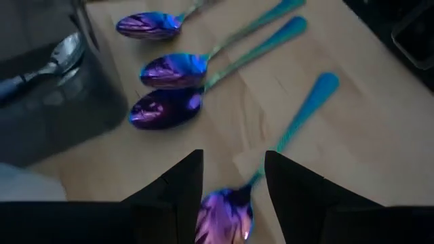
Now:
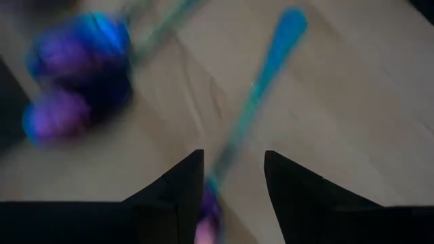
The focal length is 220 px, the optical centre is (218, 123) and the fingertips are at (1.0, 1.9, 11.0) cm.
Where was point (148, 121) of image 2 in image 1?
[207, 133]
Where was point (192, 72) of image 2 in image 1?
[247, 104]
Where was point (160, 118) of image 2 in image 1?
[217, 133]
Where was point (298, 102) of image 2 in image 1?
[326, 139]
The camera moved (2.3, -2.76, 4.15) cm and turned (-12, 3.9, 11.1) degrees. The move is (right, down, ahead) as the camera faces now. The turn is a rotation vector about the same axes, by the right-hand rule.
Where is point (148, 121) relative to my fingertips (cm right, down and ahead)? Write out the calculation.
Same point in image 1: (207, 133)
Lens distortion: small
Corrected for the turn = (207, 133) rotated by (12, -3.9, -11.1) degrees = (189, 90)
Shift in x = 189 - 148 = 41 px
Pixels from centre = 189 - 218 = -29 px
Depth = (focal length · move right - pixels from centre · move ahead) / shift = (220 · 2.3 - (-29) · 4.15) / 41 = (506 - (-120.35)) / 41 = 626.35 / 41 = 15.3 cm
Right of the camera = (x - centre x) · depth / focal length = (148 - 218) · 15.3 / 220 = -4.9 cm
Down from the camera = (y - centre y) · depth / focal length = (121 - 123) · 15.3 / 220 = -0.1 cm
Offset = (right, down, depth) - fingertips = (-4.9, -0.1, 15.3) - (1.0, 1.9, 11.0) = (-5.9, -2.0, 4.3) cm
Is that point where the fingertips would close? no
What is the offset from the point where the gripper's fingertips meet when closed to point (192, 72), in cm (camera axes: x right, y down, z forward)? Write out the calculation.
Same point in image 1: (247, 104)
Lens distortion: small
Corrected for the turn = (247, 104) rotated by (12, -3.9, -11.1) degrees = (224, 52)
Shift in x = 224 - 192 = 32 px
Pixels from centre = 224 - 218 = 6 px
Depth = (focal length · move right - pixels from centre · move ahead) / shift = (220 · 2.3 - 6 · 4.15) / 32 = (506 - 24.9) / 32 = 481.1 / 32 = 15.0 cm
Right of the camera = (x - centre x) · depth / focal length = (192 - 218) · 15.0 / 220 = -1.8 cm
Down from the camera = (y - centre y) · depth / focal length = (72 - 123) · 15.0 / 220 = -3.5 cm
Offset = (right, down, depth) - fingertips = (-1.8, -3.5, 15.0) - (1.0, 1.9, 11.0) = (-2.8, -5.4, 4.0) cm
Is that point where the fingertips would close? no
